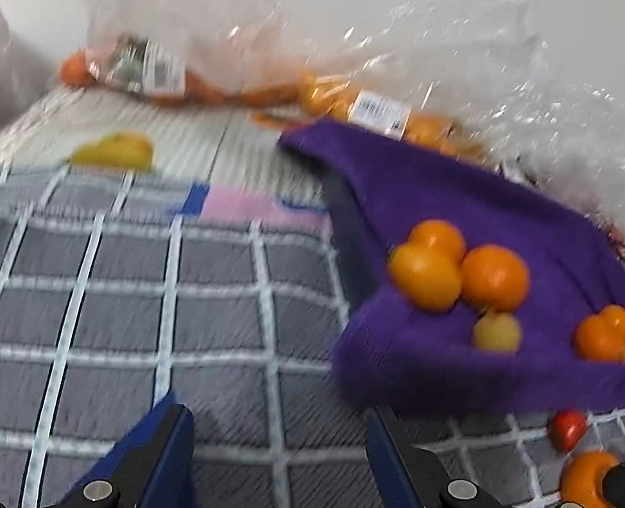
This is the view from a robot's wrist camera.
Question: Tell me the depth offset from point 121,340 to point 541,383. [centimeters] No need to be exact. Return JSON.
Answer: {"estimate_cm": 2}

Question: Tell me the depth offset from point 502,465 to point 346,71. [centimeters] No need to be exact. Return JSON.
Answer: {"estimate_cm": 23}

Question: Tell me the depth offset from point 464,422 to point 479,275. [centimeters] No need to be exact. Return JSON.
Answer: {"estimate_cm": 4}

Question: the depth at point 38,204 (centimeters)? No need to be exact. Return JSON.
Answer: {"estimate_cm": 18}

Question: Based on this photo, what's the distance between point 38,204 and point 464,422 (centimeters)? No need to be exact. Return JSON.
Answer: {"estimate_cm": 25}

